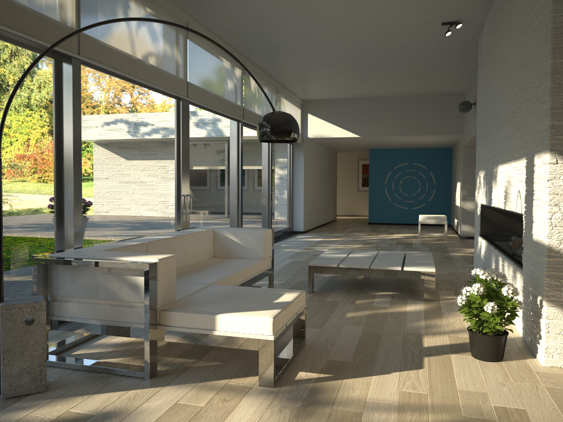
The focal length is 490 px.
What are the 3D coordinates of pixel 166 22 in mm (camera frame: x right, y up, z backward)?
(-667, 1055, -2825)

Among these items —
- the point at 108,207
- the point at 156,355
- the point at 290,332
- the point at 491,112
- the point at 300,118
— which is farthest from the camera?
the point at 300,118

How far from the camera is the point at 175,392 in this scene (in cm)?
252

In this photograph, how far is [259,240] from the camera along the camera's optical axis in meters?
4.68

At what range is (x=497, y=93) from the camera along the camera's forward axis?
4790 mm

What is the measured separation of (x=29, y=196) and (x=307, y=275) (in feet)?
10.8

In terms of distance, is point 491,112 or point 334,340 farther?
point 491,112

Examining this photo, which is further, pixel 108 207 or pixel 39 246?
pixel 108 207

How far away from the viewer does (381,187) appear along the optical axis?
14.1m

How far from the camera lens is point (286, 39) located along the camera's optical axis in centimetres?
653

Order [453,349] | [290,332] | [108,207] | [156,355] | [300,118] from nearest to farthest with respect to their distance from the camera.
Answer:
[156,355]
[453,349]
[290,332]
[108,207]
[300,118]

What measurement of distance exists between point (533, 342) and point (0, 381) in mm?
3142

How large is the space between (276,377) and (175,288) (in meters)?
0.82

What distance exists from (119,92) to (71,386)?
277cm

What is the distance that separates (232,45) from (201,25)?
97cm

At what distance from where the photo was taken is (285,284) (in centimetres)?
533

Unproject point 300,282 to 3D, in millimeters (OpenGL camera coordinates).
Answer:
(214, -872, -5489)

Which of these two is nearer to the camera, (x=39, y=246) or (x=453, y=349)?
(x=453, y=349)

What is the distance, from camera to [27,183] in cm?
356

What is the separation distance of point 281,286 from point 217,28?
10.8 feet

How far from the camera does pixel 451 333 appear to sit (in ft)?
11.7

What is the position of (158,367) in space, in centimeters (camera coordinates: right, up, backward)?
(-73, -96, -287)

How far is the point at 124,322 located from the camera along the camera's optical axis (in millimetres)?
2829
